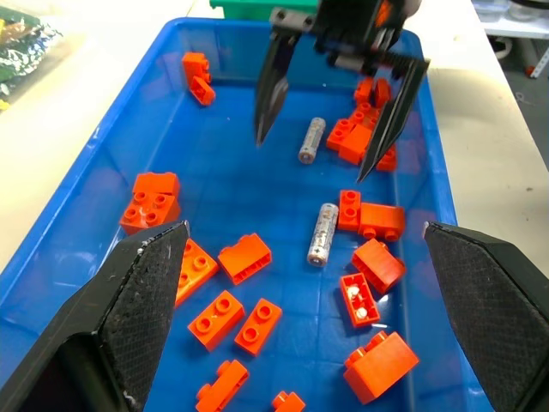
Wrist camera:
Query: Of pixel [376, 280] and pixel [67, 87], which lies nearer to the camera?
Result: Pixel [376, 280].
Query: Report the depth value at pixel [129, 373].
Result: 6.4 cm.
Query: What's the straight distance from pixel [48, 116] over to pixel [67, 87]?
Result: 4.8 cm.
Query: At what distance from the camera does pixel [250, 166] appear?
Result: 28.5 cm.
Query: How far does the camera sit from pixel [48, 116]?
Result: 35.1 cm.
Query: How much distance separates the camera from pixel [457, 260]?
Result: 8.5 cm.
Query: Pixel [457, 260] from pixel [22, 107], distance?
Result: 44.2 cm.
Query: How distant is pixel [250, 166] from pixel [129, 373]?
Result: 23.1 cm.
